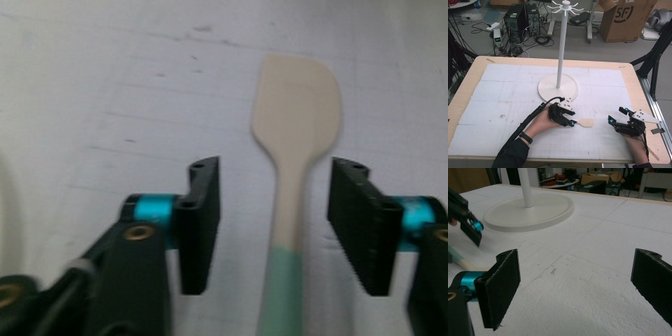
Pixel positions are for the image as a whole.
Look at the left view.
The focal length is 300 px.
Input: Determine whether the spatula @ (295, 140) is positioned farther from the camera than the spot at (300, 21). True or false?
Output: False
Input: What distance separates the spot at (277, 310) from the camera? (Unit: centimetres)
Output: 10.3 cm
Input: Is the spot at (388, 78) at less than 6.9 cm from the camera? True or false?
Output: False
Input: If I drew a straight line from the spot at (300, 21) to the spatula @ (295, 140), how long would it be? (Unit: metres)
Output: 0.089 m
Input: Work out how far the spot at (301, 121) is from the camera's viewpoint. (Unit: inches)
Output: 5.7 in
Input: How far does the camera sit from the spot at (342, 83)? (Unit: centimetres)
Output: 15.6 cm
